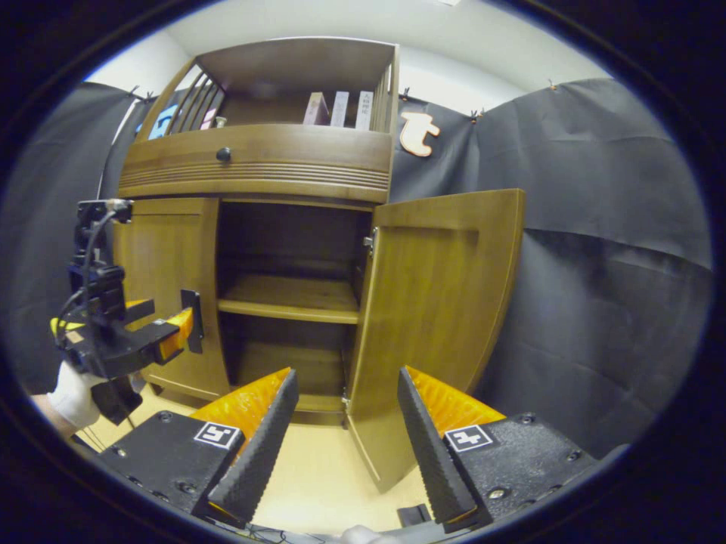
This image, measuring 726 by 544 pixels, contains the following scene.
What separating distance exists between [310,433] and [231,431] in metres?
0.571

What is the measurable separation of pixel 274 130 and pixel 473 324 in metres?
0.436

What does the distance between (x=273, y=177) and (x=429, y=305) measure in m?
0.323

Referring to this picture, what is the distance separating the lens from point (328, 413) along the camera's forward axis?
0.541m

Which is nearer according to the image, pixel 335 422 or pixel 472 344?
pixel 472 344

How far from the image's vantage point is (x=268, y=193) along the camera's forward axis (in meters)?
0.351

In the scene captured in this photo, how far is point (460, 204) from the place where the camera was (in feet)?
0.583

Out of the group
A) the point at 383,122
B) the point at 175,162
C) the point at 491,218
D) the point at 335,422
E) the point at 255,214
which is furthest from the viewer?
the point at 255,214

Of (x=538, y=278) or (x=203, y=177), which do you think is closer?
(x=203, y=177)

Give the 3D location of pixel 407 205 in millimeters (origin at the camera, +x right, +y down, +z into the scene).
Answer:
(54, -89, 273)

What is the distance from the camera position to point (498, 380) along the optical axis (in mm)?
707

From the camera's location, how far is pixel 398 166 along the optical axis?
0.910 meters

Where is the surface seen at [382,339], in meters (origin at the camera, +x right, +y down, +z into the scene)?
(0.029, 0.110, 0.335)

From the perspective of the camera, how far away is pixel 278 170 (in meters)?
0.347

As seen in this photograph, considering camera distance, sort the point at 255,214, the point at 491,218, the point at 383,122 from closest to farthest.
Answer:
the point at 491,218 < the point at 383,122 < the point at 255,214

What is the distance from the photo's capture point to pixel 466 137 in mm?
966

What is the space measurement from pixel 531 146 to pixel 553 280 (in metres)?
0.553

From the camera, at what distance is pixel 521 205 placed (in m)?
0.121

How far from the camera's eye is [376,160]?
14.54 inches

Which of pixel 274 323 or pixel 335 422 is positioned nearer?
pixel 335 422

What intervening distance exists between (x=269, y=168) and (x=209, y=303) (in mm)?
297

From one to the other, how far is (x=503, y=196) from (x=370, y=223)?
0.963ft

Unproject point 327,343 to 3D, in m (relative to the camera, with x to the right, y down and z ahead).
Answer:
(-0.118, 0.277, 0.785)
